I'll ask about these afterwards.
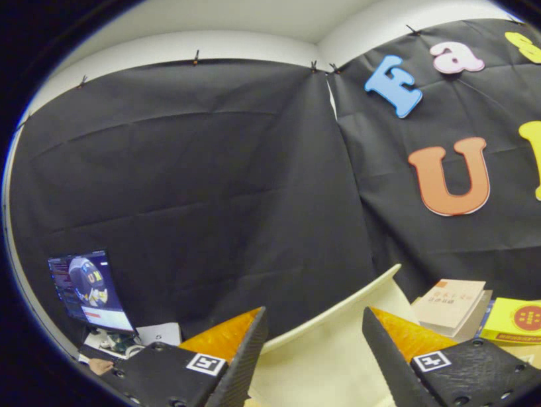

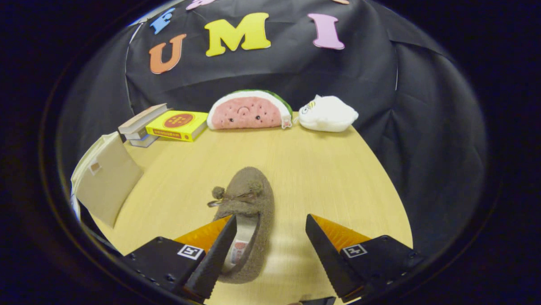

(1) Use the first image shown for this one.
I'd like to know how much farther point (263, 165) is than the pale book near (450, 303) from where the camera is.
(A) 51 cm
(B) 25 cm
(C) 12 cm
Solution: (A)
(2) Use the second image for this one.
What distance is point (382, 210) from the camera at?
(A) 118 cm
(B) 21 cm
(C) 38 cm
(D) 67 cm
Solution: (B)
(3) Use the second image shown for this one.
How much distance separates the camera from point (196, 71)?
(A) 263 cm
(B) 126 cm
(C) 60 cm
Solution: (C)
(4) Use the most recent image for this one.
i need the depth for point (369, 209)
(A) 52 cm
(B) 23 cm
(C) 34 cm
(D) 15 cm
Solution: (B)
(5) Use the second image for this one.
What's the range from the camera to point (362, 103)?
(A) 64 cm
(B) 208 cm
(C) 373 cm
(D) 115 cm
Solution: (A)
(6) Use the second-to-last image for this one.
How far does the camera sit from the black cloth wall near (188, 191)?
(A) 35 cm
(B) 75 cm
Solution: (B)
